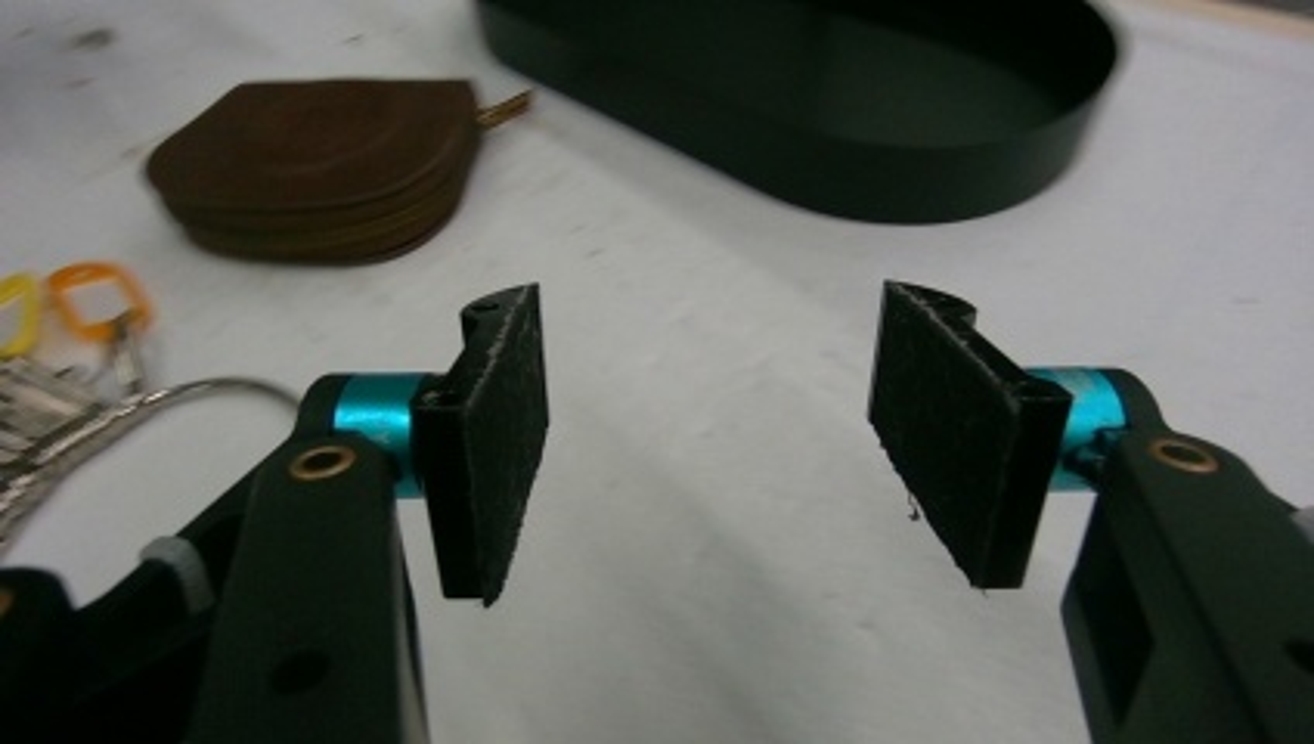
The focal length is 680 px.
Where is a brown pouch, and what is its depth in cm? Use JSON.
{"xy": [311, 175], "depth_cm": 21.8}
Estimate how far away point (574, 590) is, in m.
0.15
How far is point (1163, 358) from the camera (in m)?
0.18
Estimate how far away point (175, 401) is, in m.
0.20
